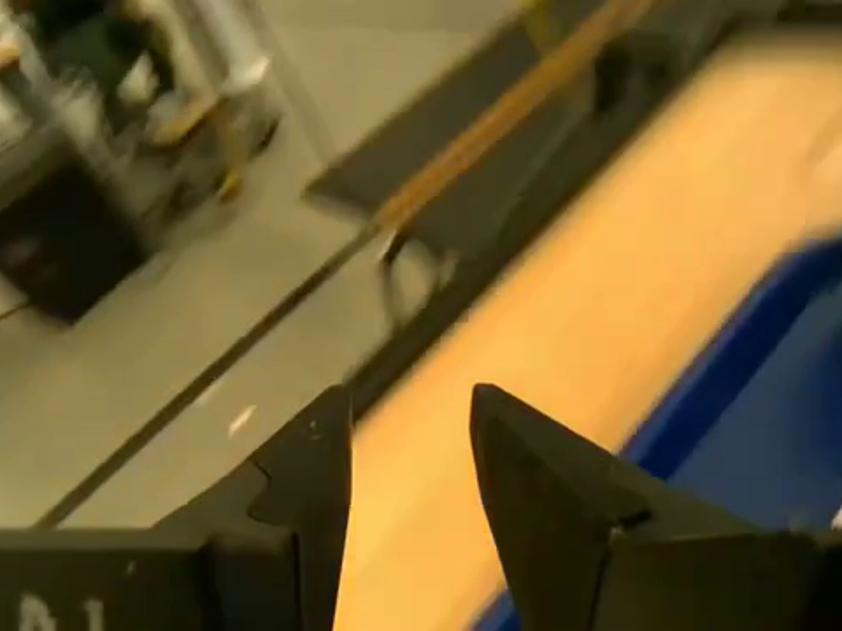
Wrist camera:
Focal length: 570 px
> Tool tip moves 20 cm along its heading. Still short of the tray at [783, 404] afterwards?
no
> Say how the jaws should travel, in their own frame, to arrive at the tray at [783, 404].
Move 18.8 cm right, 7.2 cm down and 14.0 cm forward.
